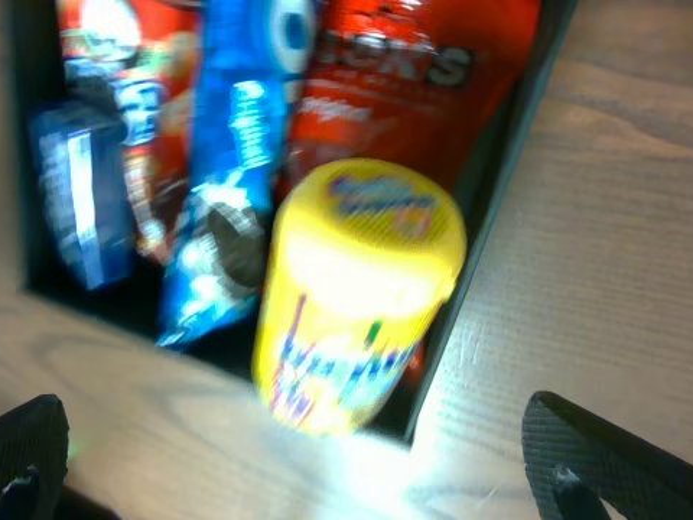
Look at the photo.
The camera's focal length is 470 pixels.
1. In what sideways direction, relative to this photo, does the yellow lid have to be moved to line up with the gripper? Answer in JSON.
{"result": "left"}
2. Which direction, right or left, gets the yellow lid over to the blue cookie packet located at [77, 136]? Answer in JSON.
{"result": "left"}
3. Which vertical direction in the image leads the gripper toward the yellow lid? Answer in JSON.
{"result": "up"}
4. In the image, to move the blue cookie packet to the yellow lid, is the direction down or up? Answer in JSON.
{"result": "down"}
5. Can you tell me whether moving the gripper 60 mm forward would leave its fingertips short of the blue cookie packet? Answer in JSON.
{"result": true}
